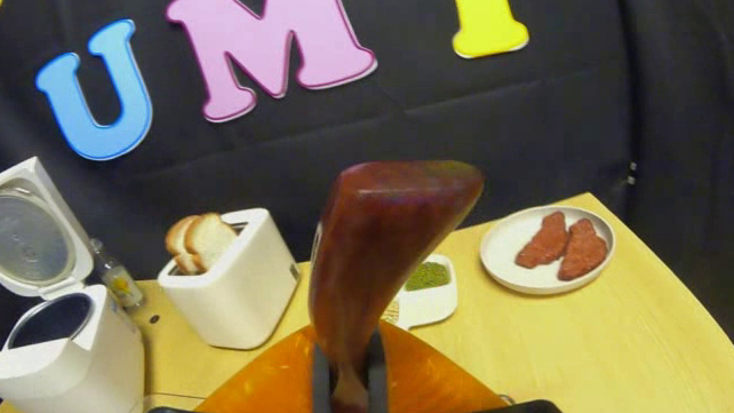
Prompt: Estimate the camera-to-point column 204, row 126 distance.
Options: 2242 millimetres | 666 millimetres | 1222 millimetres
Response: 666 millimetres

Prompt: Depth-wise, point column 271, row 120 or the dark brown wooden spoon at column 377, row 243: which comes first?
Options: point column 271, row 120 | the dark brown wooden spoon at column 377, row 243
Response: the dark brown wooden spoon at column 377, row 243

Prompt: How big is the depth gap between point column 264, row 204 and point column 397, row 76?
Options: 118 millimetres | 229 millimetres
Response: 118 millimetres

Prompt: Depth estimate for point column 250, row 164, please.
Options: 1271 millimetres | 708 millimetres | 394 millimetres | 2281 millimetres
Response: 708 millimetres

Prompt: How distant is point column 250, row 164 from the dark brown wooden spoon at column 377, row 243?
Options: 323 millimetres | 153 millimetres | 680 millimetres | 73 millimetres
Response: 680 millimetres

